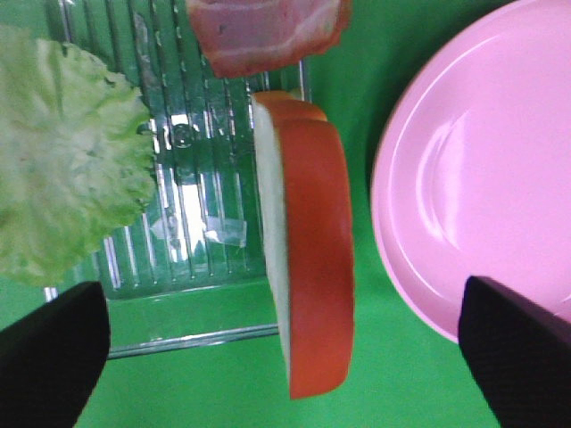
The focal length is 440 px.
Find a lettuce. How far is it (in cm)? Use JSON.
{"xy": [76, 160], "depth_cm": 23.1}
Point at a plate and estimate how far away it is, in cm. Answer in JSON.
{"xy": [470, 187], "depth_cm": 26.4}
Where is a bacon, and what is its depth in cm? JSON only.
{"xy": [246, 37], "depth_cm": 23.0}
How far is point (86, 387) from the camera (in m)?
0.108
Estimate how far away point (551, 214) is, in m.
0.274
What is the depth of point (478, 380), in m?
0.113
